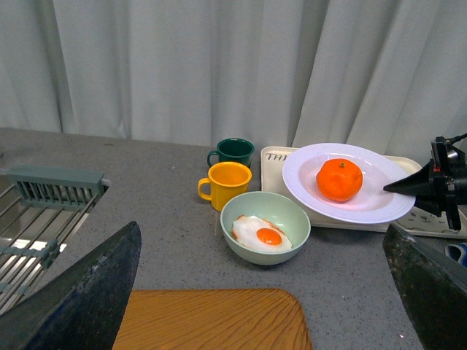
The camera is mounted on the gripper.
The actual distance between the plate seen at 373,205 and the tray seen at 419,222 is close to 162 mm.
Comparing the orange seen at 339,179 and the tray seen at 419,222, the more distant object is the tray.
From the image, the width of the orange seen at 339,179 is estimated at 70 mm.
